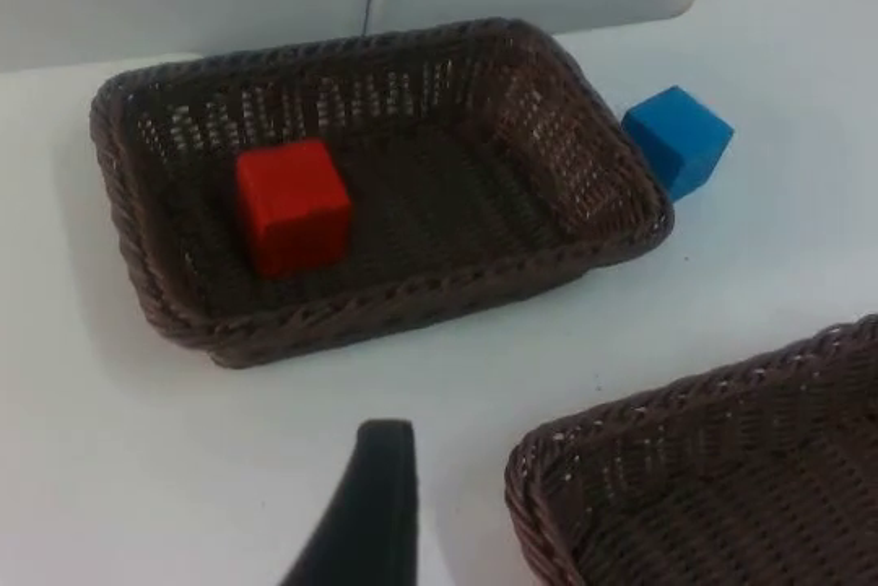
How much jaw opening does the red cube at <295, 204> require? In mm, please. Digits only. 56
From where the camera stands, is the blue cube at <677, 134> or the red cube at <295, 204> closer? red cube
